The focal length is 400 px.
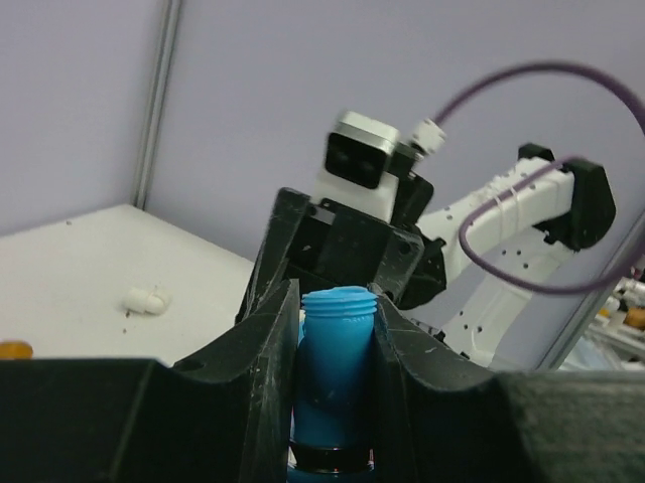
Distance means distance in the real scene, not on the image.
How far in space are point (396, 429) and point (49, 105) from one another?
82.2 cm

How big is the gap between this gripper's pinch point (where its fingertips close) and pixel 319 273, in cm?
11.6

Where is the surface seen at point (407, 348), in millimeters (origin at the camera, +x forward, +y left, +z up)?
(84, -17, -23)

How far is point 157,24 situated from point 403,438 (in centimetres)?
97.8

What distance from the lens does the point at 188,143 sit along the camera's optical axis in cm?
92.1

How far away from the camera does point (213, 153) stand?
35.91 inches

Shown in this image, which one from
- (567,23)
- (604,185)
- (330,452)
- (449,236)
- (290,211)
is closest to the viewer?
(330,452)

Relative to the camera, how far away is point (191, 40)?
0.848 metres

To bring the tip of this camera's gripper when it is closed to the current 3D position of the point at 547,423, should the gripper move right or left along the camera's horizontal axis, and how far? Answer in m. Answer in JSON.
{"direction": "right", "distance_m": 0.016}

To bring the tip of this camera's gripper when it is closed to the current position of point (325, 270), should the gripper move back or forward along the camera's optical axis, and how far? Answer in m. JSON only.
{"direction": "forward", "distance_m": 0.116}

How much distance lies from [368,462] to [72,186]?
0.879 m

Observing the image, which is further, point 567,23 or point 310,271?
point 567,23

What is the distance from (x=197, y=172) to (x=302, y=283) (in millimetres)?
759

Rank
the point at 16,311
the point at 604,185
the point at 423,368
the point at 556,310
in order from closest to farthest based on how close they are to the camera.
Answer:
the point at 423,368, the point at 604,185, the point at 16,311, the point at 556,310

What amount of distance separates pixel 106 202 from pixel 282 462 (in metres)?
0.952

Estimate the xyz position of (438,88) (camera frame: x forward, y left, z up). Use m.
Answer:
(0.749, -0.212, 0.295)

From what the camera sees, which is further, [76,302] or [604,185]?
[76,302]

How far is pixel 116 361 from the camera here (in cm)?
3.5

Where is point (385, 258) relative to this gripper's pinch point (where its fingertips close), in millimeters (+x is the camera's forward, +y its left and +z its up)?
(97, -35, 9)

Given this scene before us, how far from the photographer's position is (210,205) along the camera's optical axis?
3.130 ft

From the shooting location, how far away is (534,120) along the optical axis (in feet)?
2.371

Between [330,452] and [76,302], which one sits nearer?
[330,452]

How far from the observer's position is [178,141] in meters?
0.926

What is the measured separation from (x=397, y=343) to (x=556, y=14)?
80.7 cm

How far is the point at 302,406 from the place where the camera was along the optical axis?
10.5 centimetres

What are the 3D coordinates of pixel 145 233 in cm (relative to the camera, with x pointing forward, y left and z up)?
(85.0, 39.5, 1.8)

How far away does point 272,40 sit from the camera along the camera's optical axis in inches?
31.65
